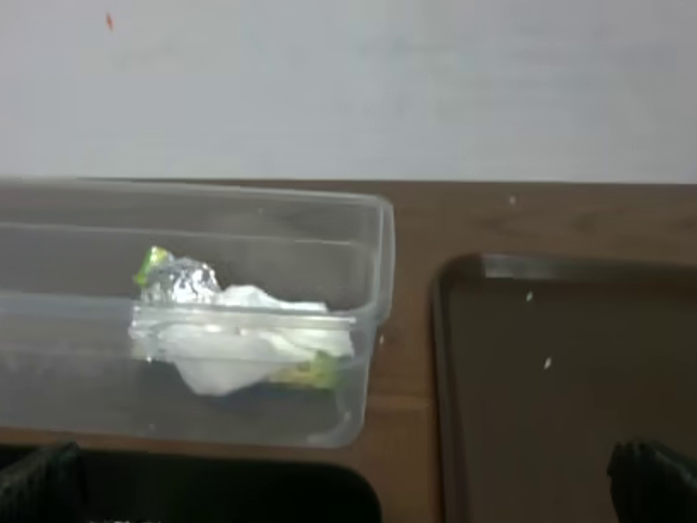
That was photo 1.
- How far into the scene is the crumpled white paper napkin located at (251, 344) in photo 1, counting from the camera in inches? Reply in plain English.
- 10.3 in from the camera.
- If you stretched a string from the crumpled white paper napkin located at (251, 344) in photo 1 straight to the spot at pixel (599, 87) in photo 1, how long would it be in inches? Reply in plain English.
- I get 19.4 in.
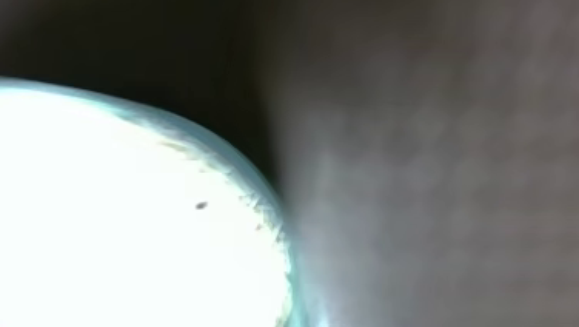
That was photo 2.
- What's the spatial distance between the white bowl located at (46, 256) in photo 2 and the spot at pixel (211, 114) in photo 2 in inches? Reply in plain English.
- Roughly 2.5 in in a straight line.
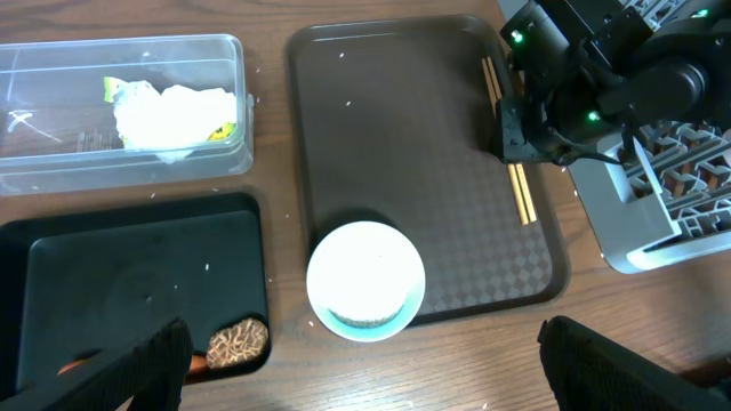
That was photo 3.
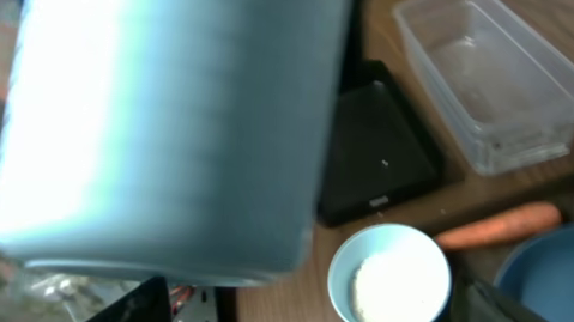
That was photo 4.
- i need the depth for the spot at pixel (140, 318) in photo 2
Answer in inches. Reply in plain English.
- 6.1 in from the camera.
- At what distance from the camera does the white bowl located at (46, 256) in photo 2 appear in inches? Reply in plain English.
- Maybe 5.8 in.
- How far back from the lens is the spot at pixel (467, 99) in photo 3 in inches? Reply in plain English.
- Maybe 19.8 in.
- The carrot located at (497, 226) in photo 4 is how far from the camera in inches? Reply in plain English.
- The carrot located at (497, 226) in photo 4 sits about 15.6 in away.
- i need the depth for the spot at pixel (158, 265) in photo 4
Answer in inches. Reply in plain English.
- Close to 2.7 in.
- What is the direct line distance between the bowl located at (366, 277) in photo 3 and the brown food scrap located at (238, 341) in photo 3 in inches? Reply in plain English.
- About 5.8 in apart.
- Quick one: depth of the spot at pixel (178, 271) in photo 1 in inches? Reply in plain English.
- Somewhere near 14.2 in.
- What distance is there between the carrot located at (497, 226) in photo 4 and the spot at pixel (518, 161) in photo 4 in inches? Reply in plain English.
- 4.0 in or so.
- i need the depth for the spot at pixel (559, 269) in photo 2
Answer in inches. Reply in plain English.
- Maybe 7.2 in.
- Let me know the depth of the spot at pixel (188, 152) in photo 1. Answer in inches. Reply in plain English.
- It's 23.9 in away.
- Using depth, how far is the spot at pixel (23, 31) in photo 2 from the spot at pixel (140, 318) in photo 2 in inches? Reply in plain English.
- approx 3.5 in
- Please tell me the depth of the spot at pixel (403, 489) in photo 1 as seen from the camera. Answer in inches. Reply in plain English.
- 11.1 in.
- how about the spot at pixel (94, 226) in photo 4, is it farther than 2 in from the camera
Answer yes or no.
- yes
